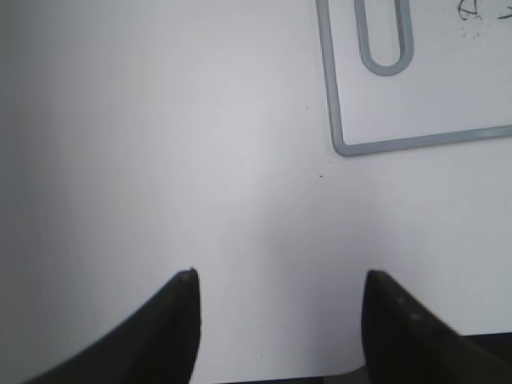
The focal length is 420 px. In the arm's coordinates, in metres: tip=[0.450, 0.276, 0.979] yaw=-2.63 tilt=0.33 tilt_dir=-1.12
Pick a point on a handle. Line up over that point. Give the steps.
Handle: at (404, 25)
Where the gripper would land: (271, 224)
Error right in the picture ≈ 0.097 m
Error up in the picture ≈ 0.150 m
Picture right, in the arm's axes = (cos(yaw), sin(yaw)) = (cos(-2.63), sin(-2.63)) = (-0.872, -0.490)
Picture up, in the arm's axes = (-sin(yaw), cos(yaw)) = (0.490, -0.872)
Move = error right × picture right + error up × picture up = 0.097 × (-0.872, -0.490) + 0.150 × (0.490, -0.872) = (-0.011, -0.178) m
Goal = tip + move = (0.450, 0.276) + (-0.011, -0.178) = (0.439, 0.098) m
Length of the move = √((-0.011)² + (-0.178)²) = 0.178 m
Lined up to begin with (within 0.02 m)? 0.178 ≥ 0.02, so no
